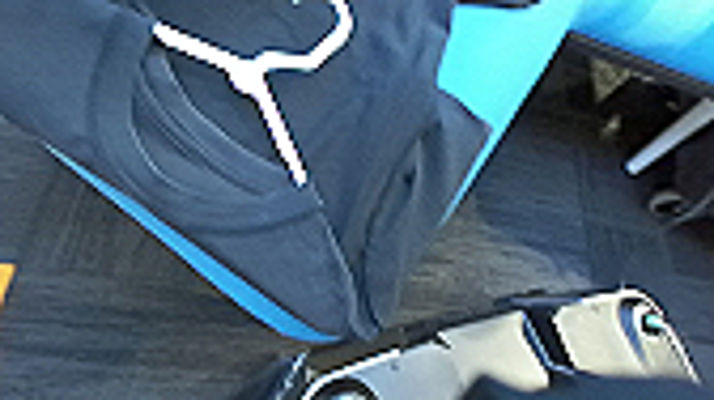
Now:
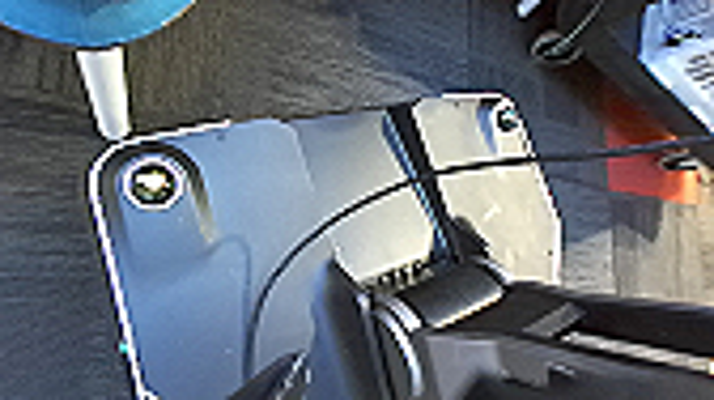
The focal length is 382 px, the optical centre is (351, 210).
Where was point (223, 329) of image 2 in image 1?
out of view
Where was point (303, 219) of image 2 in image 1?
out of view
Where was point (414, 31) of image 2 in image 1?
[527, 202]
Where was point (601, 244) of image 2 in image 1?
out of view
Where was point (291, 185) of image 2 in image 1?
out of view
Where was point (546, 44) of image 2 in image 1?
[667, 203]
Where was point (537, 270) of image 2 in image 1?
out of view
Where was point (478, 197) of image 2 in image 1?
out of view
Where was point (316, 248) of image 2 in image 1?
out of view
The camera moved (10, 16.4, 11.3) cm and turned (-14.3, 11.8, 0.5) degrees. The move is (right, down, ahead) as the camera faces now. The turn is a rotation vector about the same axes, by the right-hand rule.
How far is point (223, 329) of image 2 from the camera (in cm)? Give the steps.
In image 1: out of view, so can't triangulate
Estimated depth ≈ 40.3 cm
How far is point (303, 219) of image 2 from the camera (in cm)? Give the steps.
In image 1: out of view, so can't triangulate
Estimated depth ≈ 46.3 cm
